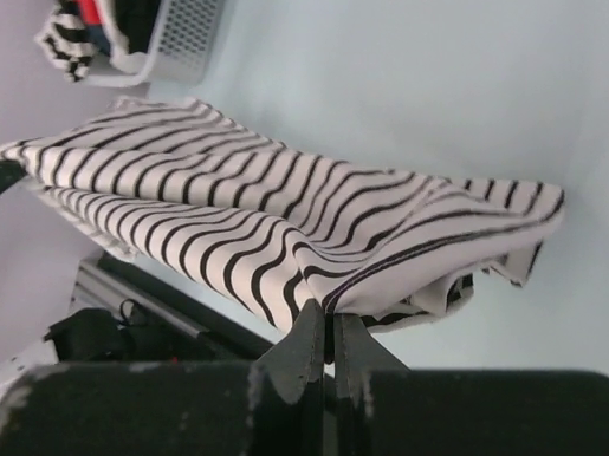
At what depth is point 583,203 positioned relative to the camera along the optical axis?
1.196 ft

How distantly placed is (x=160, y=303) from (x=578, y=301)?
0.56m

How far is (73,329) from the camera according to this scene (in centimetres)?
56.7

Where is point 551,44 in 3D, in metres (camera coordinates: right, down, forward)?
(0.213, -0.159, 0.391)

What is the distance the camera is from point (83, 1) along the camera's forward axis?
24.62 inches

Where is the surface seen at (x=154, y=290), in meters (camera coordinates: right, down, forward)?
(-0.233, 0.097, 0.729)

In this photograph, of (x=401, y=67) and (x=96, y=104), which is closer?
(x=401, y=67)

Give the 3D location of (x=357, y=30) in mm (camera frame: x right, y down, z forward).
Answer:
(58, -223, 524)

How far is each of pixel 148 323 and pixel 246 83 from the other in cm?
36.7

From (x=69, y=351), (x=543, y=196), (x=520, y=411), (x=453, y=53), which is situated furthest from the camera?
(x=69, y=351)

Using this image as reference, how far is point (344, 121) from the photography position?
523 mm

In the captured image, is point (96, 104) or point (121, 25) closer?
point (121, 25)

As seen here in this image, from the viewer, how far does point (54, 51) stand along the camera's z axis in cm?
72.5

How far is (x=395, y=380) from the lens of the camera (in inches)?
1.55

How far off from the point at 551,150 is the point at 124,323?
62.8 cm

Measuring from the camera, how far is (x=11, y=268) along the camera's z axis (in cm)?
79.6

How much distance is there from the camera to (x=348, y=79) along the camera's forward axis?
52.6 cm

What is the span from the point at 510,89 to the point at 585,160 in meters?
0.09

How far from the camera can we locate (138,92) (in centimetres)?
81.0

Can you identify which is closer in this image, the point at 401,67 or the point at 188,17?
the point at 401,67

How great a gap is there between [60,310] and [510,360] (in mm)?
793

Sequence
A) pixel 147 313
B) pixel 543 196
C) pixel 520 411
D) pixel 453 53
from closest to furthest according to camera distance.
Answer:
pixel 520 411 → pixel 543 196 → pixel 453 53 → pixel 147 313

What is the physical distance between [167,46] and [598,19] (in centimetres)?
49.9
